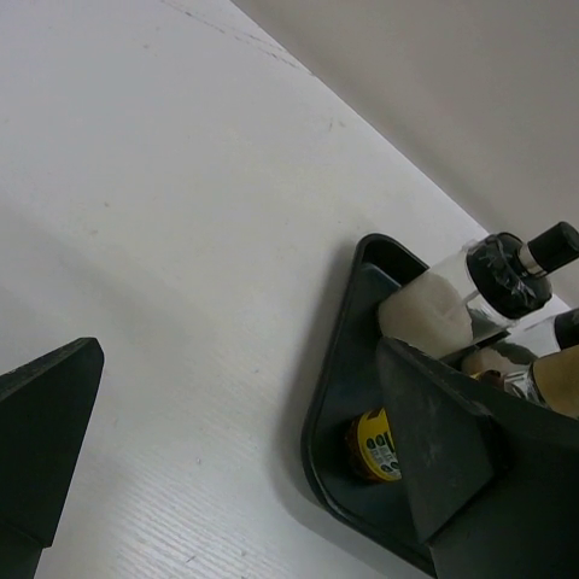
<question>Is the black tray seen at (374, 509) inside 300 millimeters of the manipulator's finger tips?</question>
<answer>yes</answer>
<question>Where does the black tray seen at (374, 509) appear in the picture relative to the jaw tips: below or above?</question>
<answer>below</answer>
